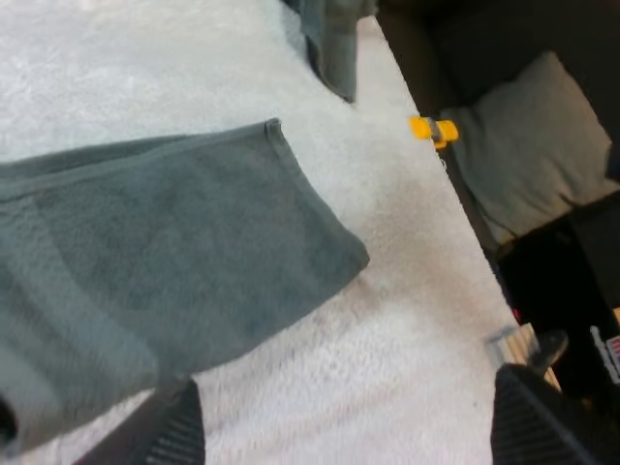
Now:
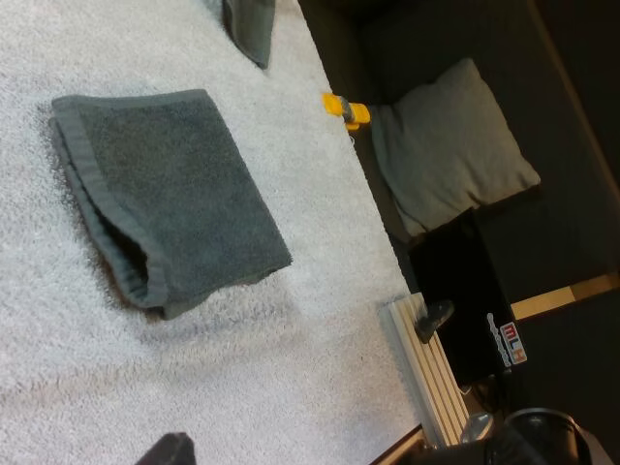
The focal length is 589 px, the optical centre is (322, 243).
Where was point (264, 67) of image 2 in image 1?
[352, 100]
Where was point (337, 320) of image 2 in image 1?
[446, 364]
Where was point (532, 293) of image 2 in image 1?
out of view
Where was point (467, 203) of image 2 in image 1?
[559, 206]
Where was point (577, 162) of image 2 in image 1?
out of view
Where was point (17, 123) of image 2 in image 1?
hidden
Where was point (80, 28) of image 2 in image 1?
[176, 92]
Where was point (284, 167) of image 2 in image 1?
[379, 204]
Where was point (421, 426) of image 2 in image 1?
out of view
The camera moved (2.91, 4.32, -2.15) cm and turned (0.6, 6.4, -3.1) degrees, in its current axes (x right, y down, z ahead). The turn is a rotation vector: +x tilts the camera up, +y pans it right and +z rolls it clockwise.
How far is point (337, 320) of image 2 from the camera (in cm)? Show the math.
Match in image 1: (446, 364)
Lens distortion: small
Without the rotation = (446, 364) rotated by (-0.6, -6.4, 3.1) degrees = (372, 373)
Shift in y = 373 - 320 = 53 px
Pixels from centre = 373 - 243 = 130 px
Depth = (focal length × move down - pixels from centre × move ahead) / shift = (589 × 4.32 - 130 × (-2.15)) / 53 = (2544.48 - (-279.5)) / 53 = 2823.98 / 53 = 53.3 cm
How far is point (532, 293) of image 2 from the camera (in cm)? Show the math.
Match in image 1: out of view, so can't triangulate
Depth ≈ 114.1 cm
